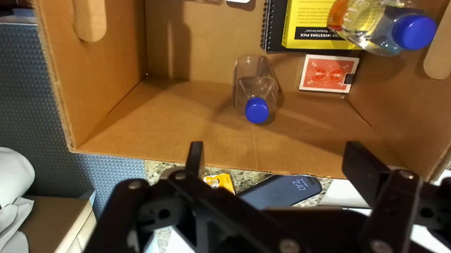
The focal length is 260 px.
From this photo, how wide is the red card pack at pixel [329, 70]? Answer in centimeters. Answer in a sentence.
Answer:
To fit around the red card pack at pixel [329, 70], the fingers should spread 8.7 cm.
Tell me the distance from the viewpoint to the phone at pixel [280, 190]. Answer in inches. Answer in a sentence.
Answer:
The depth of the phone at pixel [280, 190] is 18.3 in.
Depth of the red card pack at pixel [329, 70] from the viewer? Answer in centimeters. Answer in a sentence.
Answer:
Along the camera's viewing axis, the red card pack at pixel [329, 70] is 44.6 cm out.
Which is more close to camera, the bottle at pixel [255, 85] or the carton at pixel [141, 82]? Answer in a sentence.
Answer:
Out of the bottle at pixel [255, 85] and the carton at pixel [141, 82], closest to the camera is the bottle.
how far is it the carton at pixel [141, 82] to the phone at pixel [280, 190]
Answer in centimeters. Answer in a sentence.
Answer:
The 3D distance between the carton at pixel [141, 82] and the phone at pixel [280, 190] comes to 31.2 cm.
